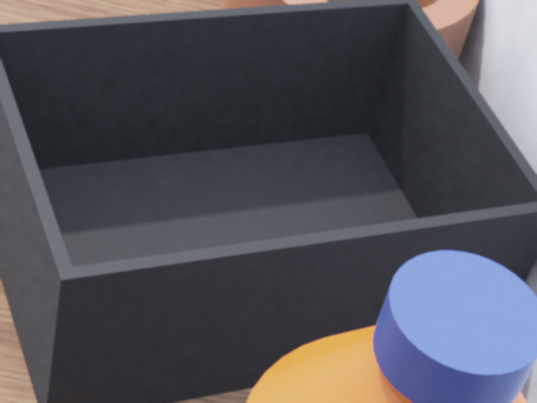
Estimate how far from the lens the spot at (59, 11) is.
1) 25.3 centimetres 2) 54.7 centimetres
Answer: 2
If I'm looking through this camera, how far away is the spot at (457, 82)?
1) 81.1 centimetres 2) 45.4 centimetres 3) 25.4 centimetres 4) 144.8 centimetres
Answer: 2
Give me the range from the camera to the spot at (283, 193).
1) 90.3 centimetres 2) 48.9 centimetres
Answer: 2
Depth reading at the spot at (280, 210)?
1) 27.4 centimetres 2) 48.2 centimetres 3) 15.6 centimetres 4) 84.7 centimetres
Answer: 2
